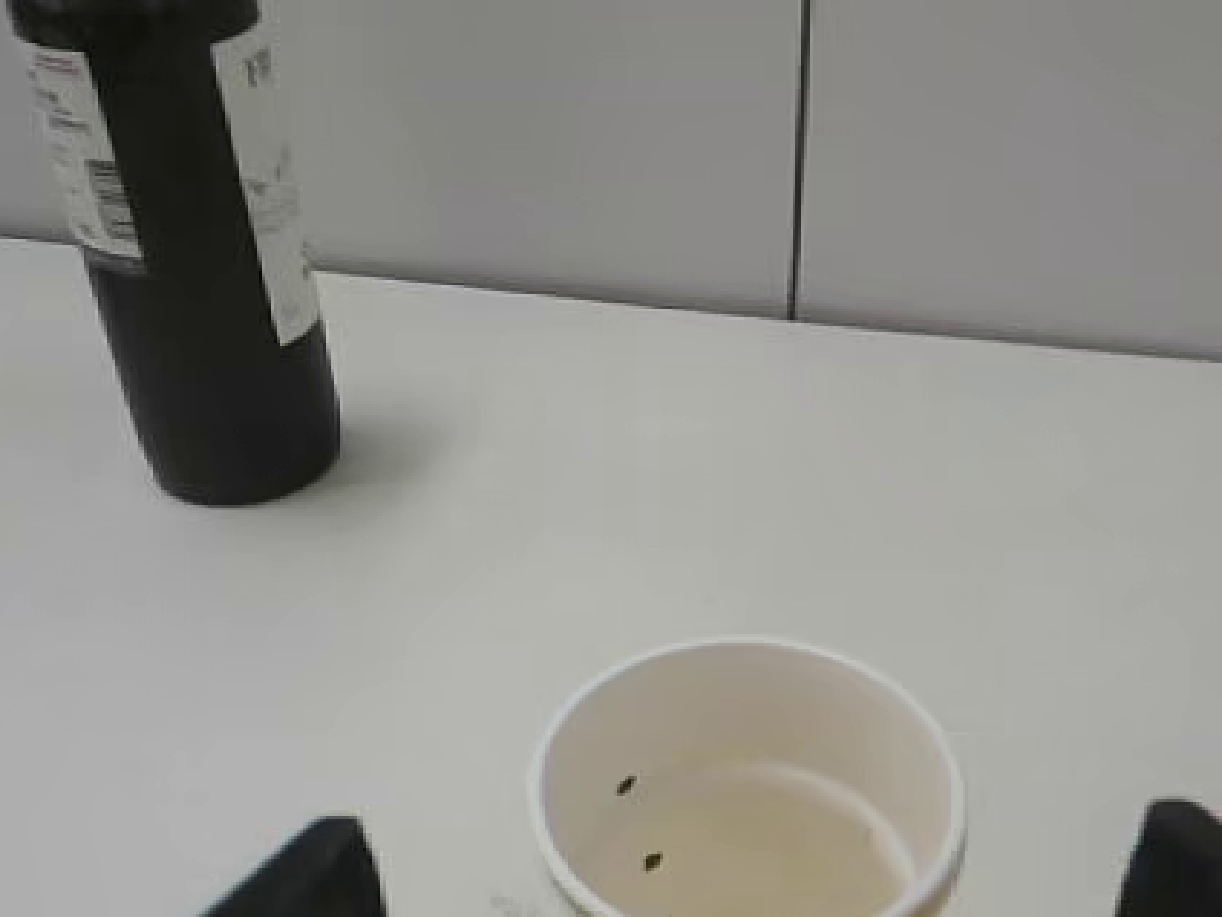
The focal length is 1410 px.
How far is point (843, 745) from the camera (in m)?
0.249
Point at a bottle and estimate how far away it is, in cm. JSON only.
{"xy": [151, 85], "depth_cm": 34.3}
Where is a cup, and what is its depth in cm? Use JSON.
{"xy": [747, 803], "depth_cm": 26.0}
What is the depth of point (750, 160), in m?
0.494
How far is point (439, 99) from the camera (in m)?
0.499
